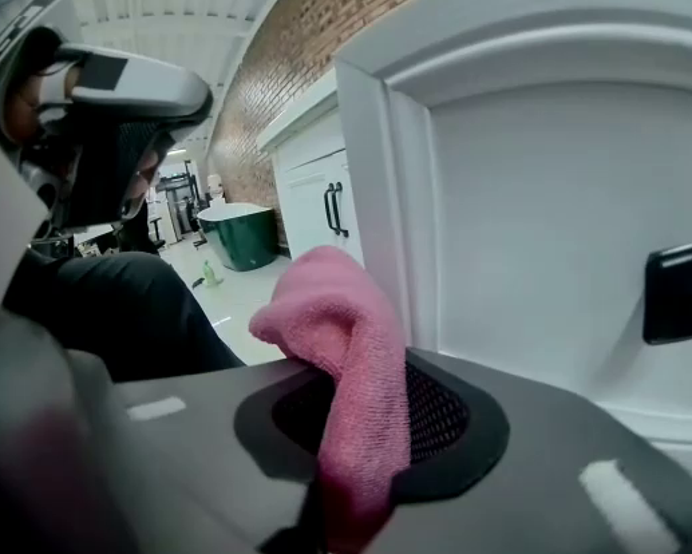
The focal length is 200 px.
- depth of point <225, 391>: 0.06 m
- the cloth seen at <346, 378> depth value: 0.08 m
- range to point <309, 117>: 0.37 m
